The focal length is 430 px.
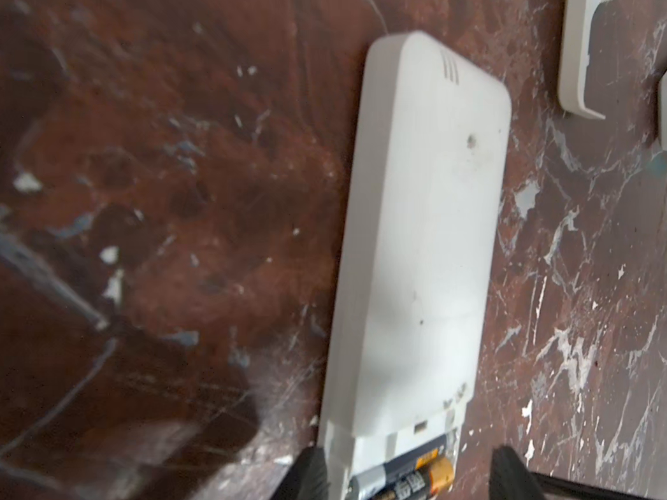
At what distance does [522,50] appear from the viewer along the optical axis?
0.507ft

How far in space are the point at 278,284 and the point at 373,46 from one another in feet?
0.194

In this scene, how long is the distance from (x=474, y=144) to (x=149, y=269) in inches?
3.22

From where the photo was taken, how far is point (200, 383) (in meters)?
0.097

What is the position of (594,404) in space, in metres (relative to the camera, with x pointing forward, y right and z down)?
(0.268, 0.176, 0.098)

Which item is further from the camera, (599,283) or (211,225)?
(599,283)

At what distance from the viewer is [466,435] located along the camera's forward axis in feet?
0.550

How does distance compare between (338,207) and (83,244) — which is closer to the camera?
(83,244)

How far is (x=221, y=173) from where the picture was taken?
0.093m

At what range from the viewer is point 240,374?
0.103 metres

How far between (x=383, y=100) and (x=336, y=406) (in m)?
0.072

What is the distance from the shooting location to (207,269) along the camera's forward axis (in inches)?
3.71

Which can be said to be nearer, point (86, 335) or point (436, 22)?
point (86, 335)

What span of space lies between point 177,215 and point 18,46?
0.033 metres

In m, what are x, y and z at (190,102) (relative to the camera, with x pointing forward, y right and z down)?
(0.087, -0.026, -0.027)

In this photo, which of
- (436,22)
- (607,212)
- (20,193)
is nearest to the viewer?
(20,193)

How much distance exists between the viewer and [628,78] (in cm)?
23.3

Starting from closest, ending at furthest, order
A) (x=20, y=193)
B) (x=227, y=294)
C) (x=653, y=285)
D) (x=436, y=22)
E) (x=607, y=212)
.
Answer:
1. (x=20, y=193)
2. (x=227, y=294)
3. (x=436, y=22)
4. (x=607, y=212)
5. (x=653, y=285)

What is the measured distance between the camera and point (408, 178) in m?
0.101

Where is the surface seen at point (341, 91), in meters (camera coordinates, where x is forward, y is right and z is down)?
(0.107, 0.003, -0.037)

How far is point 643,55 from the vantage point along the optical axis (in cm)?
24.5

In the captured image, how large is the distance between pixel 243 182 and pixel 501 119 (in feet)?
0.247

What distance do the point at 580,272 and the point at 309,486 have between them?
0.200 meters
